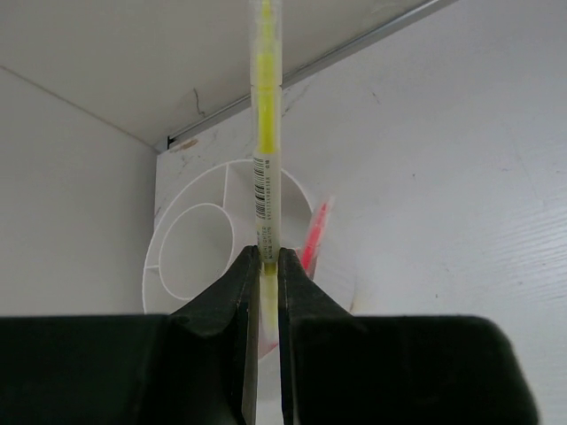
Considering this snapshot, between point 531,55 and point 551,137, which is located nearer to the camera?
point 551,137

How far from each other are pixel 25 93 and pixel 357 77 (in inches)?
14.08

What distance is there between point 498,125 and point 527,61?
0.06m

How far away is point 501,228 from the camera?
9.47 inches

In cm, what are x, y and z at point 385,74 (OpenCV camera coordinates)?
(9.6, -13.7, 33.1)

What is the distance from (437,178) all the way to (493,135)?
0.05 meters

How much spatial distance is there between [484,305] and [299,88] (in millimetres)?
278

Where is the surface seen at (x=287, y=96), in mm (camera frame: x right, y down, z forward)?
(2, -135, 386)

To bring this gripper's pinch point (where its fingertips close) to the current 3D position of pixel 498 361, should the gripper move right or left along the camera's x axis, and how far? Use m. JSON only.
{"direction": "right", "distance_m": 0.026}

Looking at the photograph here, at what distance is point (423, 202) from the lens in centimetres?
27.3

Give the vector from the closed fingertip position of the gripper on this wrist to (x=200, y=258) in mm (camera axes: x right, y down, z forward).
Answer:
(-54, 13, 95)

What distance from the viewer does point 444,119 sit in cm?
28.8

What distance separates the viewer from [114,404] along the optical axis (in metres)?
0.03

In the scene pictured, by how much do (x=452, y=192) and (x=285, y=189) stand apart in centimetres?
13.1

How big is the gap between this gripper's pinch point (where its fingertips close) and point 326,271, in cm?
6.0

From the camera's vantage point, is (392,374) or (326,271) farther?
(326,271)

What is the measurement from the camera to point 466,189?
0.856 feet

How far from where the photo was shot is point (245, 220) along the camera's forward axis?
0.23 metres

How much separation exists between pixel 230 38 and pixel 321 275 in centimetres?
29.4

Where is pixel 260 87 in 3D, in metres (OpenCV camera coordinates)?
(-0.009, -0.043, 0.113)

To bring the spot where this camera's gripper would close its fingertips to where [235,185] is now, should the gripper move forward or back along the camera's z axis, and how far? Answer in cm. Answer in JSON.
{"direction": "forward", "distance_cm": 10.9}

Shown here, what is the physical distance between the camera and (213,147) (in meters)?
0.42

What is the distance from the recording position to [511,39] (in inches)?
11.09

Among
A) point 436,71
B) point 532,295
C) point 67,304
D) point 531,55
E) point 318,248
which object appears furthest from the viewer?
point 67,304

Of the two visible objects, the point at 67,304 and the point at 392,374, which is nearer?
the point at 392,374

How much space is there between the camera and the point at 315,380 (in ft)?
0.10

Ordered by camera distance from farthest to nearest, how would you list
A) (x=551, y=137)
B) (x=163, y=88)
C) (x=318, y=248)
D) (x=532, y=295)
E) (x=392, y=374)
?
(x=163, y=88) → (x=551, y=137) → (x=532, y=295) → (x=318, y=248) → (x=392, y=374)
